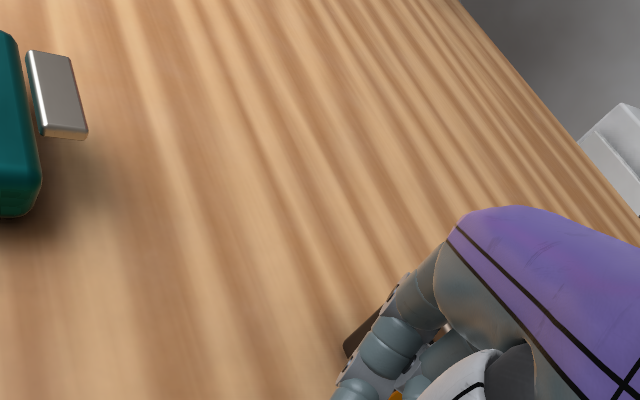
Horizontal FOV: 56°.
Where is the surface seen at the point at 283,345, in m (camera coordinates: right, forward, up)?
(-0.021, 0.351, -0.084)

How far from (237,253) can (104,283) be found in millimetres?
90

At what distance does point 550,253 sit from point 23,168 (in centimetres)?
26.4

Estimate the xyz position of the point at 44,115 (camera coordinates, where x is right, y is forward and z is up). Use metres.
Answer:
(-0.139, 0.307, 0.043)

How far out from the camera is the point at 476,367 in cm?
8.9

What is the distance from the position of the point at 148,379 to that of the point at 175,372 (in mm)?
15

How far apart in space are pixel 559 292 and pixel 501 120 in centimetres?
76.2

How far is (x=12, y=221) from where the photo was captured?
0.308 metres

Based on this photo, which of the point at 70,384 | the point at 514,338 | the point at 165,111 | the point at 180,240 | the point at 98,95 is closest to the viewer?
the point at 514,338

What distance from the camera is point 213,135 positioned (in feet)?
1.464

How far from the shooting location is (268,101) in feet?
1.705

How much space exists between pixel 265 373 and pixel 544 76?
2.345 m

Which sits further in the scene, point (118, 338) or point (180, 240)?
point (180, 240)

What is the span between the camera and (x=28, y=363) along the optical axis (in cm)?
26.6

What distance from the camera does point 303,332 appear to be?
366 mm

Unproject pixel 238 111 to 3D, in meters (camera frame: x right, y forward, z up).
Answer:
(-0.065, 0.485, 0.071)

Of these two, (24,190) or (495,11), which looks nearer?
(24,190)

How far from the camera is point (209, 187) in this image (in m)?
0.406

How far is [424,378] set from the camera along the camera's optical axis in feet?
0.547

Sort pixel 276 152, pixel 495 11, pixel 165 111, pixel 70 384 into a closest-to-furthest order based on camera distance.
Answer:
pixel 70 384 < pixel 165 111 < pixel 276 152 < pixel 495 11

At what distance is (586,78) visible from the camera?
2276 mm

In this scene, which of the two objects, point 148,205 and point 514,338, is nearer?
point 514,338

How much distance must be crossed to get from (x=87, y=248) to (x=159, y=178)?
0.078 meters
